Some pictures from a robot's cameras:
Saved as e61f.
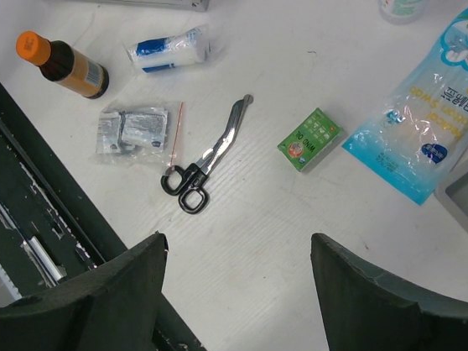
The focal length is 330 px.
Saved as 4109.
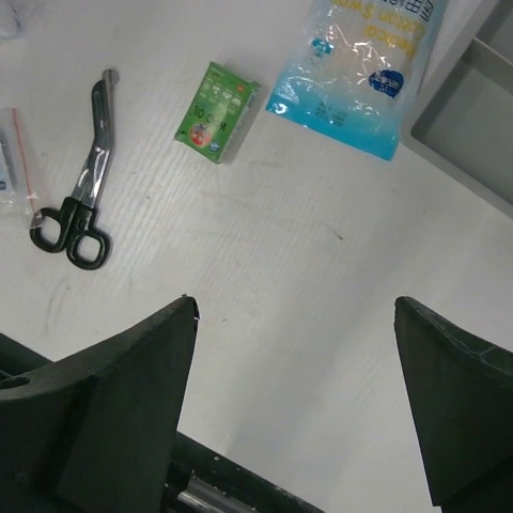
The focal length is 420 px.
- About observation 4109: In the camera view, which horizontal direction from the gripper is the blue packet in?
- Right
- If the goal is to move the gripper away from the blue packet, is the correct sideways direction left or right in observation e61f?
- Left
